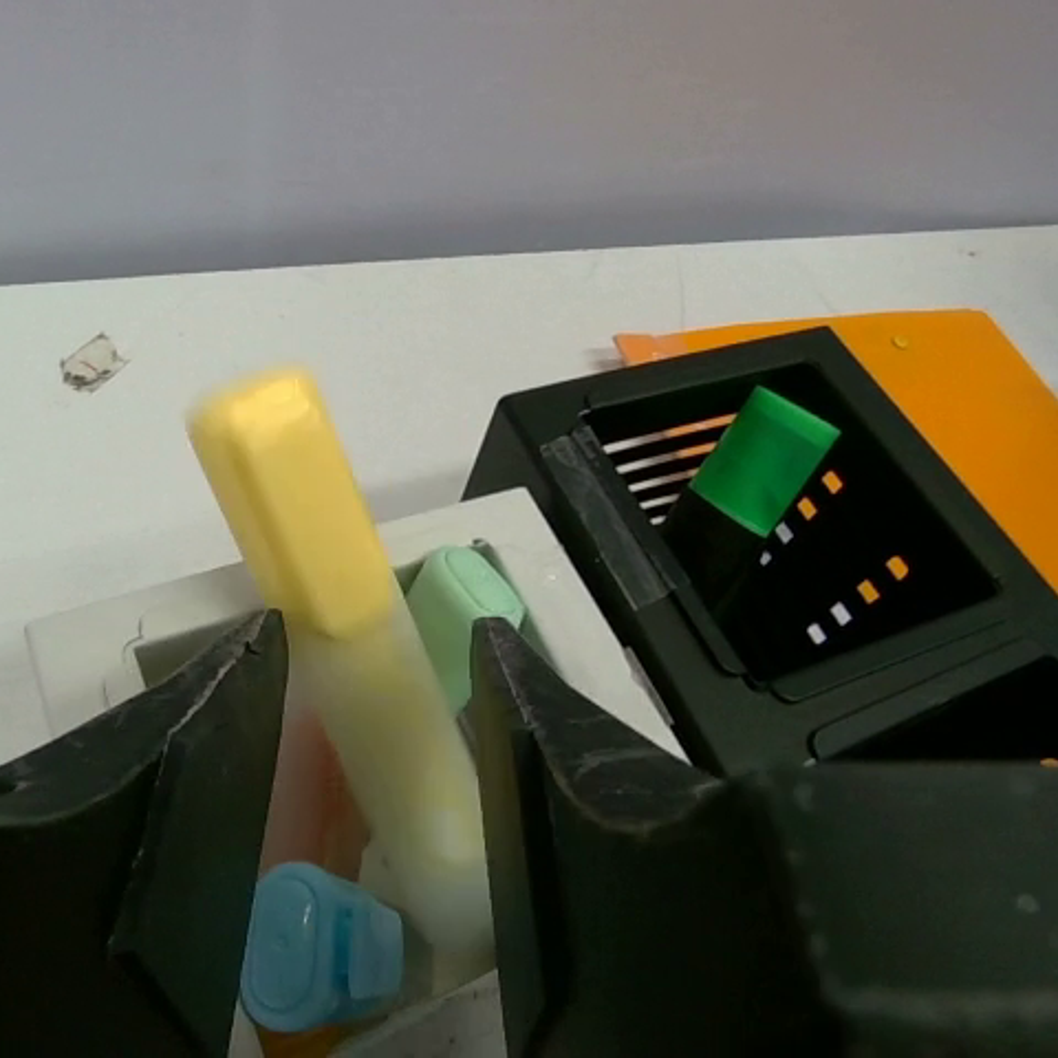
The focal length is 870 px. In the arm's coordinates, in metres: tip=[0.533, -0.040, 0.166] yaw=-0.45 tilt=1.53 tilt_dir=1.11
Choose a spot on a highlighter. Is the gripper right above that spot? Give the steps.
Highlighter: at (270, 450)
Where the gripper would land: (375, 634)
Error right in the picture: about -0.020 m
Error up in the picture: about 0.019 m
Picture right, in the arm's axes = (cos(yaw), sin(yaw)) = (cos(-0.45), sin(-0.45)) = (0.900, -0.435)
Picture up, in the arm's axes = (-sin(yaw), cos(yaw)) = (0.435, 0.900)
Move = error right * picture right + error up * picture up = -0.020 * (0.900, -0.435) + 0.019 * (0.435, 0.900) = (-0.010, 0.026) m
Target = tip + move = (0.533, -0.040) + (-0.010, 0.026) = (0.523, -0.014) m
Distance to move = sqrt((-0.010)^2 + 0.026^2) = 0.028 m
Lined up (within 0.02 m)? 0.028 >= 0.02, so no
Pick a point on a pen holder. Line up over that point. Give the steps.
Pen holder: at (887, 611)
Where the gripper would land: (375, 634)
Error right in the picture: about 0.142 m
Error up in the picture: about 0.046 m
Picture right, in the arm's axes = (cos(yaw), sin(yaw)) = (cos(-0.45), sin(-0.45)) = (0.900, -0.435)
Picture up, in the arm's axes = (-sin(yaw), cos(yaw)) = (0.435, 0.900)
Move = error right * picture right + error up * picture up = 0.142 * (0.900, -0.435) + 0.046 * (0.435, 0.900) = (0.148, -0.020) m
Target = tip + move = (0.533, -0.040) + (0.148, -0.020) = (0.681, -0.060) m
Distance to move = sqrt(0.148^2 + (-0.020)^2) = 0.149 m
Lined up already (within 0.02 m)? 0.149 >= 0.02, so no
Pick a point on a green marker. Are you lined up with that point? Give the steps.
Green marker: at (772, 446)
Where the gripper would land: (375, 634)
Error right in the picture: about 0.103 m
Error up in the picture: about 0.075 m
Picture right, in the arm's axes = (cos(yaw), sin(yaw)) = (cos(-0.45), sin(-0.45)) = (0.900, -0.435)
Picture up, in the arm's axes = (-sin(yaw), cos(yaw)) = (0.435, 0.900)
Move = error right * picture right + error up * picture up = 0.103 * (0.900, -0.435) + 0.075 * (0.435, 0.900) = (0.125, 0.023) m
Target = tip + move = (0.533, -0.040) + (0.125, 0.023) = (0.658, -0.017) m
Distance to move = sqrt(0.125^2 + 0.023^2) = 0.127 m
Lined up (within 0.02 m)? 0.127 >= 0.02, so no
